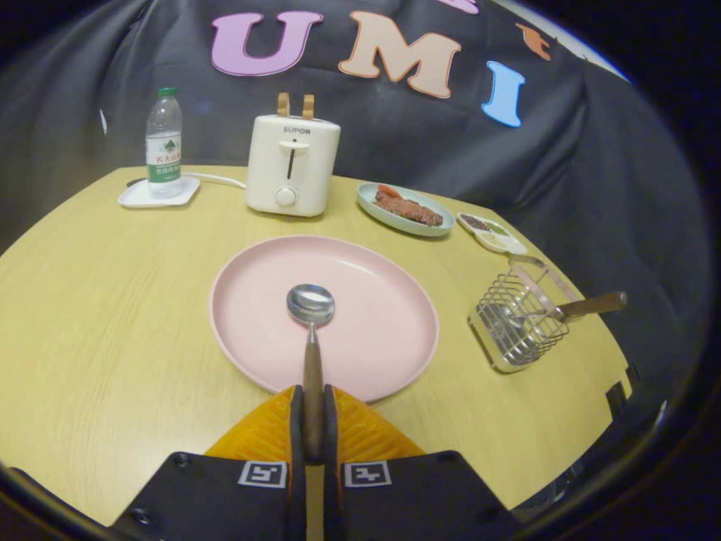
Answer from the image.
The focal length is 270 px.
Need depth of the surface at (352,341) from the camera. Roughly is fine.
About 241 millimeters.

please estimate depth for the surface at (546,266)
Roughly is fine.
About 282 millimeters.

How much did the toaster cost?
I can't tell what the toaster cost from this photo.

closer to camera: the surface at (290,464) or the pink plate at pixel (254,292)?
The surface at (290,464).

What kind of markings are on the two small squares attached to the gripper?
They have black-and-white blocky patterns, like printed tracking markers.

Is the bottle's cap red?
No, it's green.

